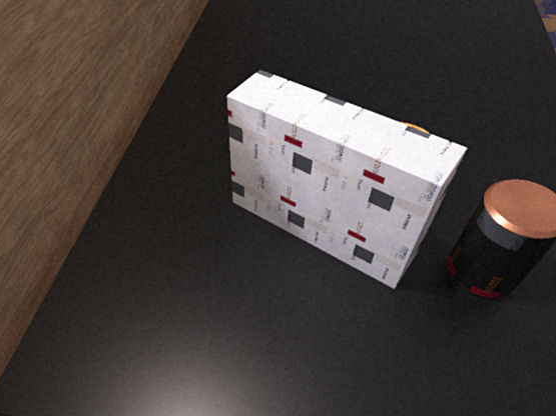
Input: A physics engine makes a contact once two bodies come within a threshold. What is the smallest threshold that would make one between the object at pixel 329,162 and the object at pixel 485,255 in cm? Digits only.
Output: 3
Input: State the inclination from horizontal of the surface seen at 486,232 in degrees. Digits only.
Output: 90
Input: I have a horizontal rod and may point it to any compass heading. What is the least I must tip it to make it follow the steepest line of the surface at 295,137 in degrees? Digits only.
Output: 90
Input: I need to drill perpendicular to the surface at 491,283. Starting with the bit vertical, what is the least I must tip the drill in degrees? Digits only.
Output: 90
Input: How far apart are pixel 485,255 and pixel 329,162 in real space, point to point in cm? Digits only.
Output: 18
